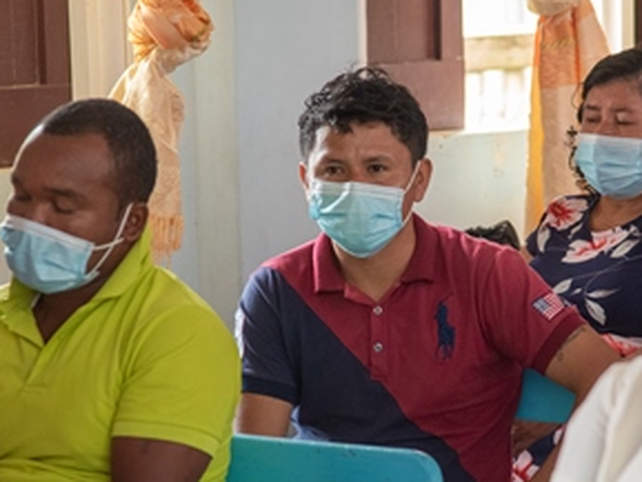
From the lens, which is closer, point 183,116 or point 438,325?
point 438,325

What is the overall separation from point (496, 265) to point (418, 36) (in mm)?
2770

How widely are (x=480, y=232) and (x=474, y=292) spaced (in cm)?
168

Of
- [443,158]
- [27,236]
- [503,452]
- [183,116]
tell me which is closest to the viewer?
[27,236]

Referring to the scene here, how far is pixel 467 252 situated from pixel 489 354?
0.19 meters

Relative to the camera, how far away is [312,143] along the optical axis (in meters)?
3.60

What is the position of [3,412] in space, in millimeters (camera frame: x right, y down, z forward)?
(-481, 260, 2931)

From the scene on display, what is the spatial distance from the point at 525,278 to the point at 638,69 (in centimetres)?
82

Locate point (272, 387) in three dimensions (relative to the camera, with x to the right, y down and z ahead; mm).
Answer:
(-87, 260, 3399)

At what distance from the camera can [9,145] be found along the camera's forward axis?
15.6 feet

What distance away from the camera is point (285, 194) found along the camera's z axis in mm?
5503

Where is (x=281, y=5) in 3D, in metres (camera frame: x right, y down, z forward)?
(-0.11, -0.67, 5.50)

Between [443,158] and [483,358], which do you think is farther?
[443,158]

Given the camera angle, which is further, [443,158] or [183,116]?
[443,158]

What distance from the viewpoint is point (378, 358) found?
3389 millimetres

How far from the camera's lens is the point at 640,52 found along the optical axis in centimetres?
408

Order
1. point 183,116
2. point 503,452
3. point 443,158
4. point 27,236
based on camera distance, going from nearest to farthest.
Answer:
point 27,236
point 503,452
point 183,116
point 443,158

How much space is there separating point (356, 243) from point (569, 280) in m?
0.62

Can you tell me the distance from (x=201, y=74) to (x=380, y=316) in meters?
2.01

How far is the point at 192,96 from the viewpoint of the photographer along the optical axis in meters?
5.27

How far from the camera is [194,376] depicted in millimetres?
2814

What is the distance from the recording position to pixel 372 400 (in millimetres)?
3396

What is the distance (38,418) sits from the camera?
9.48ft
